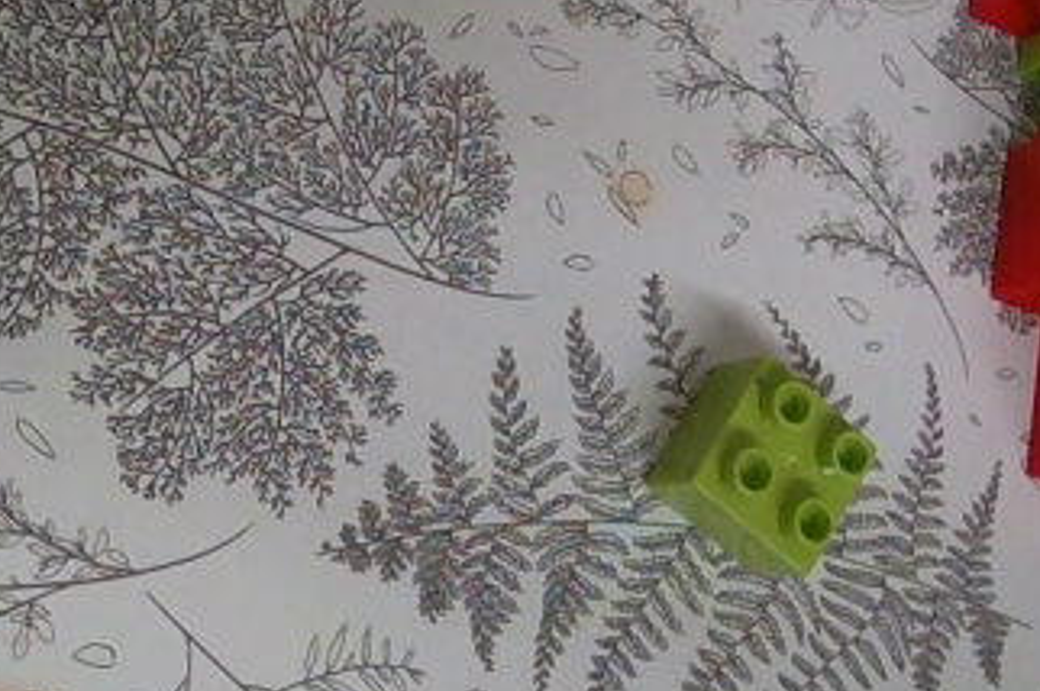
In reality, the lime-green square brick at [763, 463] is 3.5 centimeters wide.
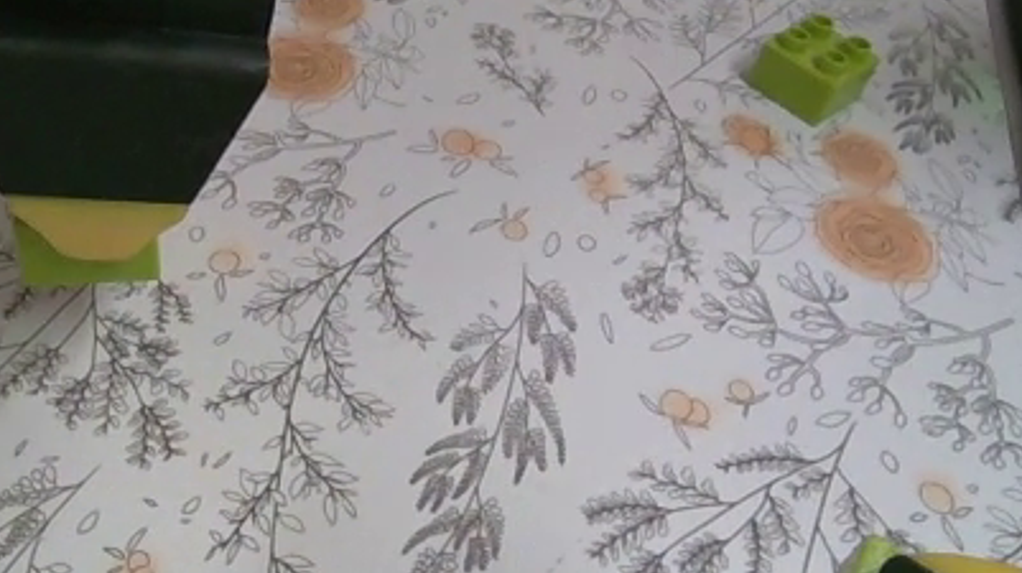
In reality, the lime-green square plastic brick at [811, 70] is 3.8 centimeters wide.
